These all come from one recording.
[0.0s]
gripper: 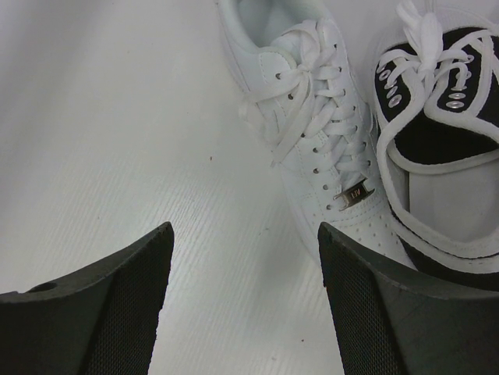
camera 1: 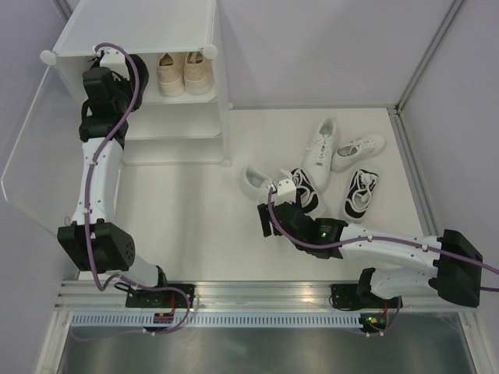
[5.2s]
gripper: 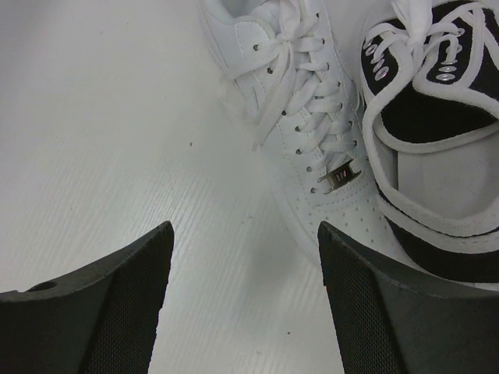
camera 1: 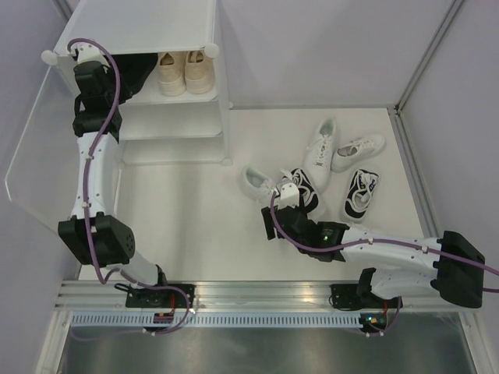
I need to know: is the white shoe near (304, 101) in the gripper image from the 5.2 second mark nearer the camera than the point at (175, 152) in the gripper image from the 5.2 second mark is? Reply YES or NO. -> YES
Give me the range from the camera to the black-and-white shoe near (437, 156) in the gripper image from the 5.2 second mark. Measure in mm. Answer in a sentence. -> The camera is 174 millimeters from the black-and-white shoe near (437, 156) in the gripper image from the 5.2 second mark.
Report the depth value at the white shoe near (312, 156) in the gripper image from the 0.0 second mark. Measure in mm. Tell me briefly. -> Somewhere near 198 millimeters.
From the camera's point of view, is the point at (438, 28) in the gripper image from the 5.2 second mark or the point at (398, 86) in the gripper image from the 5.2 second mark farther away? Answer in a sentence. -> That's the point at (438, 28) in the gripper image from the 5.2 second mark.
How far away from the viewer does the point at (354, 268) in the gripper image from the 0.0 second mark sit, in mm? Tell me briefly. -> About 97 millimeters from the camera.
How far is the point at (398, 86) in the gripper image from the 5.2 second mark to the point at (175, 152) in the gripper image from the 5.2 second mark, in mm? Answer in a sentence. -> I get 183 millimeters.
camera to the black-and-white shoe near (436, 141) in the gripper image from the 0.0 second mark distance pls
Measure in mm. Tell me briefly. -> 183 millimeters, roughly.
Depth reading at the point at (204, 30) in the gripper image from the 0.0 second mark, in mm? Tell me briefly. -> Maybe 304 millimeters.
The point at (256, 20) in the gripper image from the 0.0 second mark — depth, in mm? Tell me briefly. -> 264 millimeters from the camera.
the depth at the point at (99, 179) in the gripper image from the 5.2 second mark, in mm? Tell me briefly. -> Depth: 267 millimeters.
